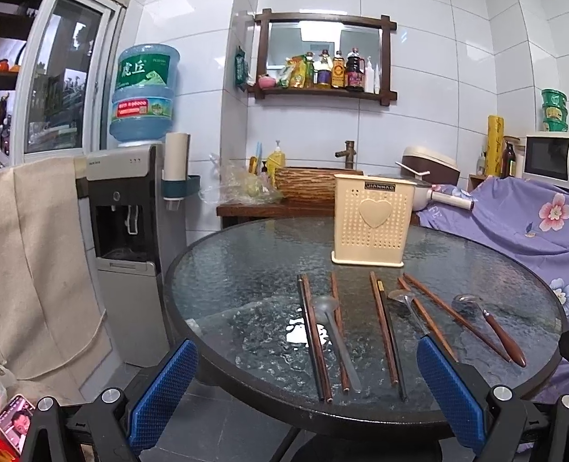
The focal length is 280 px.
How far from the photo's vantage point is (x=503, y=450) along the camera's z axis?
32 millimetres

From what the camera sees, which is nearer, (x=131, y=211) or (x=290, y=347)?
(x=290, y=347)

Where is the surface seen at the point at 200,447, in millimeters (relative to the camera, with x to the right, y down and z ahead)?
(-313, 728, 689)

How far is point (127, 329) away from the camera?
98.5 cm

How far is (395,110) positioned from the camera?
130.2 cm

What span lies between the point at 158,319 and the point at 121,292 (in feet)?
0.628

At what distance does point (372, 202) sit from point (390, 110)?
113.6 centimetres

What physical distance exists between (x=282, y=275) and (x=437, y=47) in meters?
1.629

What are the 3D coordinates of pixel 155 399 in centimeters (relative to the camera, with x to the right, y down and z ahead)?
(-4.3, 5.2, 6.9)

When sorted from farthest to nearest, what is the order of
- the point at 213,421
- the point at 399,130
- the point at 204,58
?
the point at 399,130 → the point at 204,58 → the point at 213,421

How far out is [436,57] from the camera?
117.3 cm

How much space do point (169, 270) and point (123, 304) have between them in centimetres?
72.2

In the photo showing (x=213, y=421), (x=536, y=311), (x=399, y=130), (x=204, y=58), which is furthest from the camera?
(x=399, y=130)

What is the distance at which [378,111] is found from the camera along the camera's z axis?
1.316 metres

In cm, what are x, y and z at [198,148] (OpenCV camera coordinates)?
(-36.0, -34.6, 106.4)

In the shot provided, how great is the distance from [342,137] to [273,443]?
4.661 ft

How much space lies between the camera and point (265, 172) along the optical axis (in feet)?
4.391

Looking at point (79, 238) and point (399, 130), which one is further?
point (399, 130)

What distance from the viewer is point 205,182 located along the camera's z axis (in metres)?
1.095

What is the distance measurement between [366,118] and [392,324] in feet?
4.283

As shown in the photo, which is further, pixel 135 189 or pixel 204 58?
pixel 204 58

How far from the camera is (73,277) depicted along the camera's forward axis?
0.793 m

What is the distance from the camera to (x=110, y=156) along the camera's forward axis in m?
0.803
